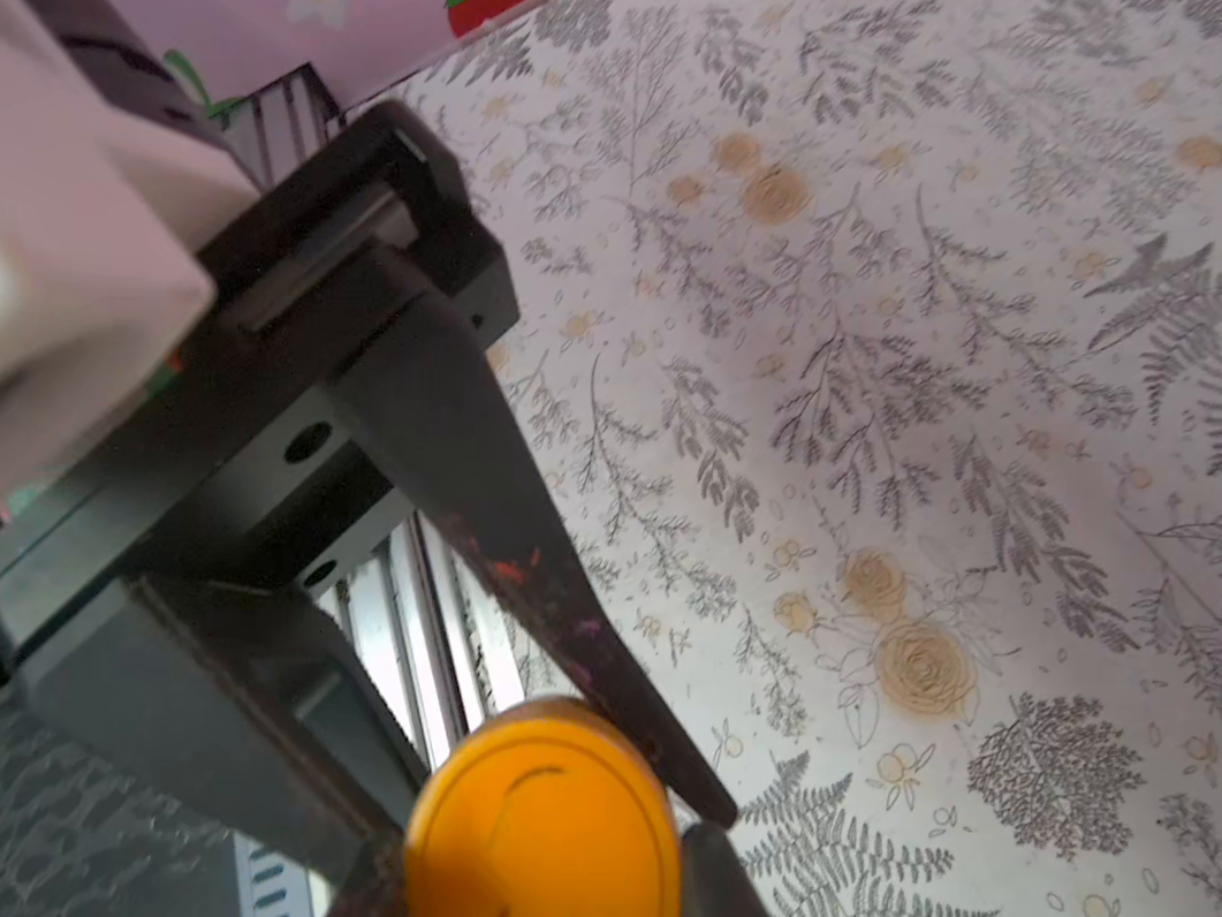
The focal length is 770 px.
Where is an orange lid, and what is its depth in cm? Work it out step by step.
Location: (539, 843)
Endpoints: (407, 880), (678, 880)
Size in the image = 678 - 407 = 271 px
True size ~ 3.0 cm
Distance from the camera = focal length * true size / size in the image = 770 * 3.0 / 271 = 8.5 cm
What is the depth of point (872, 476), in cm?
36.4
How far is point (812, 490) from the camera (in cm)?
37.1
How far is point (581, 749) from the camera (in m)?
0.087
